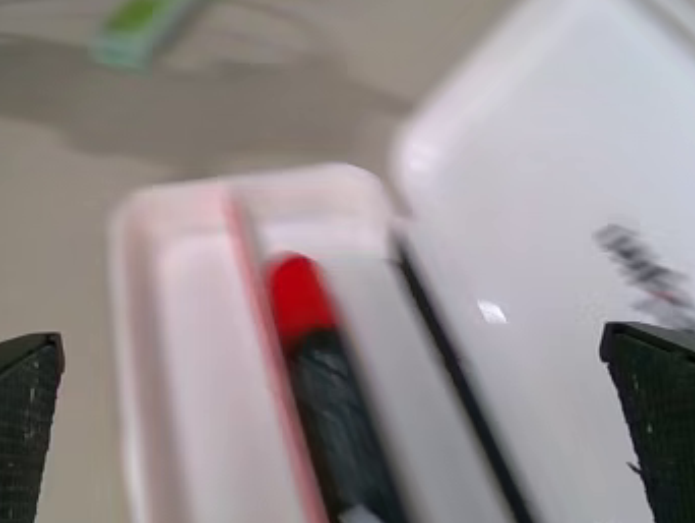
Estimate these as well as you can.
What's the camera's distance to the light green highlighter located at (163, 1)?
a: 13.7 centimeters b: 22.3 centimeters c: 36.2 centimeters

c

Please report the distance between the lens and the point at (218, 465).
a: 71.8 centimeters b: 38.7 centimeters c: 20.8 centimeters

c

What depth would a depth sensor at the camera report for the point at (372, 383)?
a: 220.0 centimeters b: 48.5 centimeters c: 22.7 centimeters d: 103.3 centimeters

c

